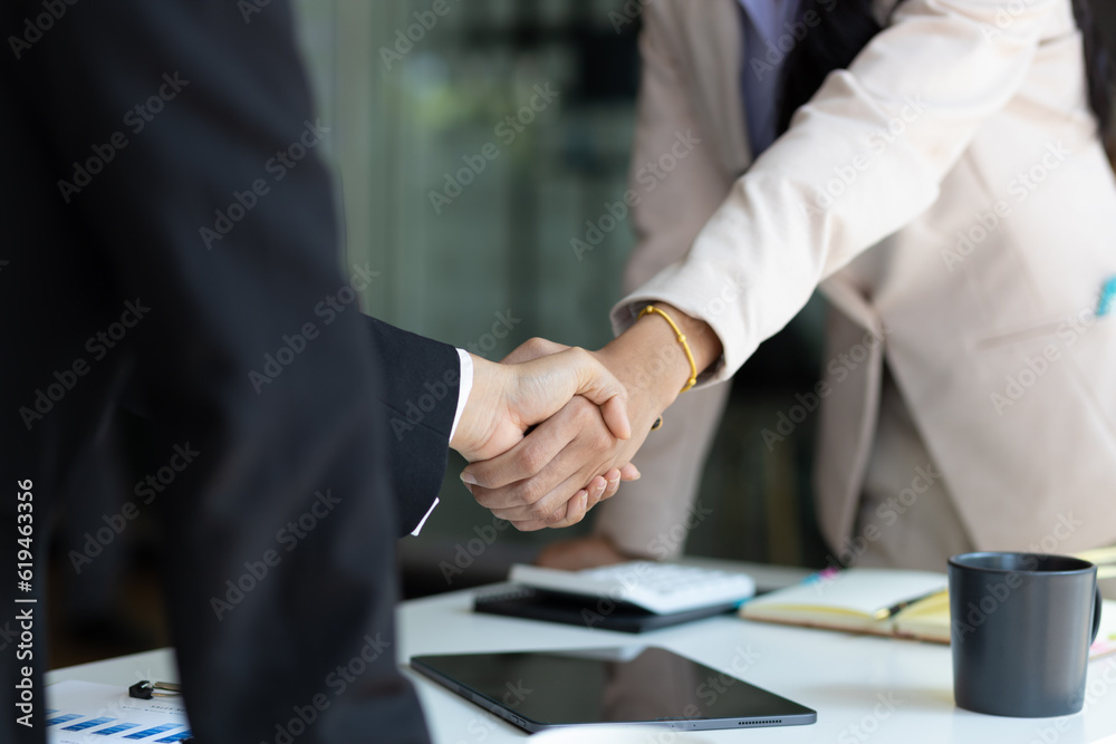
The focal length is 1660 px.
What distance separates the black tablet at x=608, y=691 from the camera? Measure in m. 0.984
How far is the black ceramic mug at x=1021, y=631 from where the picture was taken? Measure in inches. 36.8
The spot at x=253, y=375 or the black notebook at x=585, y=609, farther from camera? black notebook at x=585, y=609
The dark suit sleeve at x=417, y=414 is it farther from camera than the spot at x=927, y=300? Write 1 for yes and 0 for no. 0
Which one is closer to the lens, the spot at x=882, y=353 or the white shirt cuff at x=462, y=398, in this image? white shirt cuff at x=462, y=398
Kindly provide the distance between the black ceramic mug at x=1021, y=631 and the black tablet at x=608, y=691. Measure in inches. 9.5
